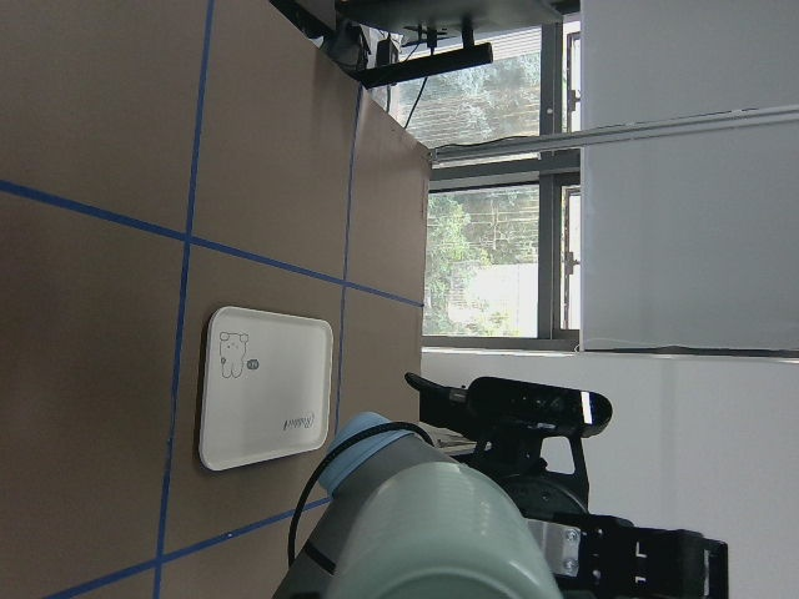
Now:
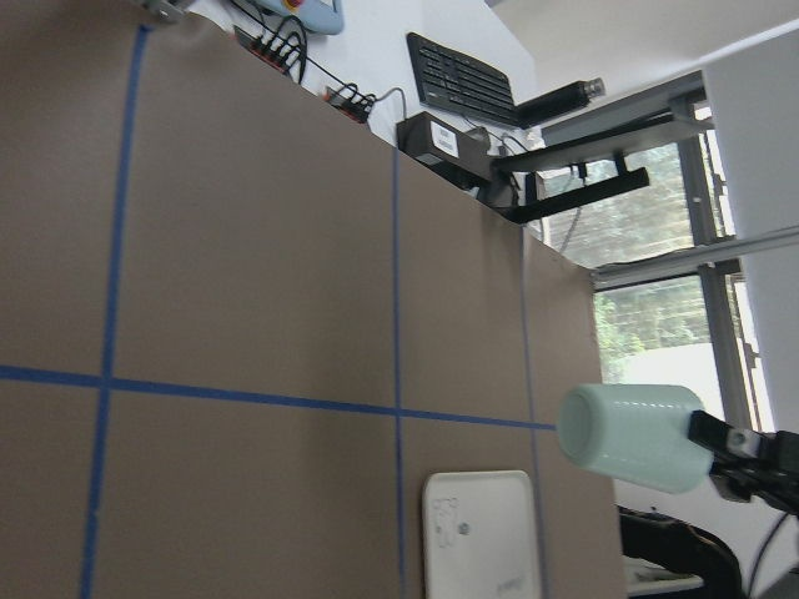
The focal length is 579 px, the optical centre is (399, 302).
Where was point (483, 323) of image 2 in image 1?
[302, 172]
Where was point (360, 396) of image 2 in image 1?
[141, 210]
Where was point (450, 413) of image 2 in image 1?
[251, 252]
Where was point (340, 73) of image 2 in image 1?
out of view
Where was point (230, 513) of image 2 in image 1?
out of view
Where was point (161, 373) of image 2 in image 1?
out of view
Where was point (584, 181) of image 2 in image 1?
[432, 51]
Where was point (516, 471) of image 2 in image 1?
[319, 320]
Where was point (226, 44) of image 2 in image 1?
out of view
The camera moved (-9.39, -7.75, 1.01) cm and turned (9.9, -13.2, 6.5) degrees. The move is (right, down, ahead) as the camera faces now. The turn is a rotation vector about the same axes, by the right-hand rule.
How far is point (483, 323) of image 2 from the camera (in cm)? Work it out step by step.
In image 1: (302, 172)
Lens distortion: small
Corrected for the turn = (302, 172) rotated by (-9.9, 13.2, -6.5) degrees = (429, 279)
Disparity in x = 429 − 483 = -54 px
Pixels from centre = 429 − 399 = 30 px
Depth = (focal length × move right − pixels from centre × move ahead) / disparity = (579 × (-9.39) − 30 × 1.01) / (-54) = (-5436.81 − 30.3) / (-54) = -5467.11 / (-54) = 101.2 cm
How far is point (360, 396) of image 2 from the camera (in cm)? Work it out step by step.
In image 1: (141, 210)
Lens distortion: small
Corrected for the turn = (141, 210) rotated by (-9.9, 13.2, -6.5) degrees = (287, 334)
Disparity in x = 287 − 360 = -73 px
Pixels from centre = 287 − 399 = -112 px
Depth = (focal length × move right − pixels from centre × move ahead) / disparity = (579 × (-9.39) − (-112) × 1.01) / (-73) = (-5436.81 − (-113.12)) / (-73) = -5323.69 / (-73) = 72.9 cm
